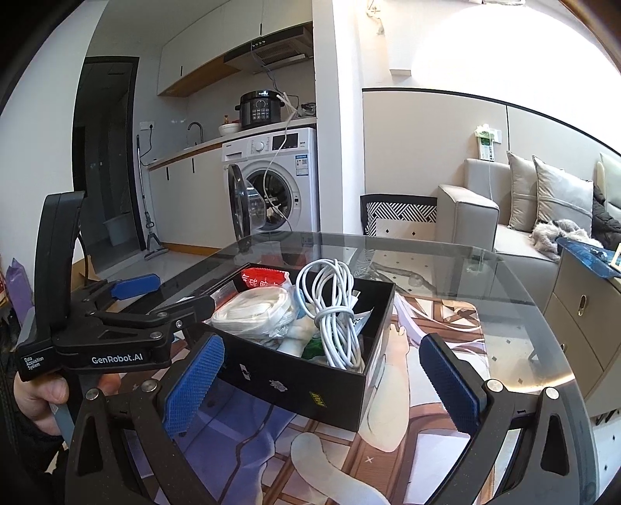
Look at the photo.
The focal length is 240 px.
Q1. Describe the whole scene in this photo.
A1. An open black box holding a coiled white cable, a red packet and other small items sits on a glass table with a colourful illustrated print. Behind it are a kitchen area with a front-loading washing machine under the counter and a light sofa with cushions. Black gripper parts with blue pads are in the foreground, and a hand is visible at the left.

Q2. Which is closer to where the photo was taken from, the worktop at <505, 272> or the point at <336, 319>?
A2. The point at <336, 319>.

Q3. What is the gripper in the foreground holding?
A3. Nothing; its jaws are open.

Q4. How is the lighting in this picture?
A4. The room is brightly lit, with the upper right wall washed out to white.

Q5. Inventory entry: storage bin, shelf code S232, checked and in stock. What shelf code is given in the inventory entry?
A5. The shelf code given is S232.

